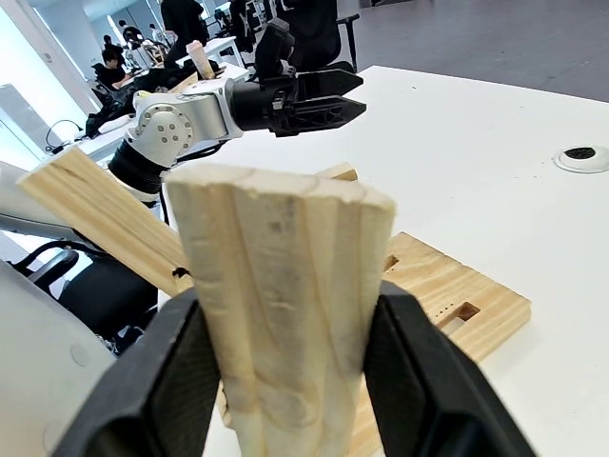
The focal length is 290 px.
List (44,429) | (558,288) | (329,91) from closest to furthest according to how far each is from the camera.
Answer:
(44,429), (558,288), (329,91)

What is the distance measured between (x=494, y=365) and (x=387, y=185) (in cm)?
28.1

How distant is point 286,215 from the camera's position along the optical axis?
6.2 centimetres

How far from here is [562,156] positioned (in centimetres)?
34.2

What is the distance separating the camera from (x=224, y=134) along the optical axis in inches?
13.73

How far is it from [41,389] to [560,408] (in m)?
0.341

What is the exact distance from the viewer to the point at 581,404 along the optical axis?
0.187 meters

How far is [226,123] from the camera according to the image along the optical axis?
0.340m

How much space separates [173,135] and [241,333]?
332mm

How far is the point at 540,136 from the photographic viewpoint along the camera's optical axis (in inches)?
14.90

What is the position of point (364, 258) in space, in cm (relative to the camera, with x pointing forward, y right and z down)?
(6.6, 1.5, 0.1)

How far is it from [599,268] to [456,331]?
139 millimetres

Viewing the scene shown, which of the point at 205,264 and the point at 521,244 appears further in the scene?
the point at 521,244

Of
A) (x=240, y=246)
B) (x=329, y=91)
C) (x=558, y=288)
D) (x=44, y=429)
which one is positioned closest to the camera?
(x=240, y=246)

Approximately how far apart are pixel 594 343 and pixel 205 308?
0.913 ft

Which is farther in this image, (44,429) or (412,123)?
(412,123)

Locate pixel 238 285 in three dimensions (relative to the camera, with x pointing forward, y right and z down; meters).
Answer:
(0.069, -0.014, 0.007)

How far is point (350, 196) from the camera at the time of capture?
0.203ft

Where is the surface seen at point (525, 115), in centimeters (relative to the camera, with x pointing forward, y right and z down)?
(41.9, 32.9, -20.2)

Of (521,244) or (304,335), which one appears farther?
(521,244)

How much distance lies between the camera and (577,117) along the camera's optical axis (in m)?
0.376

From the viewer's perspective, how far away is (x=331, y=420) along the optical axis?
3.44 inches

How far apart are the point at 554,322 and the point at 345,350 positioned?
24.2cm
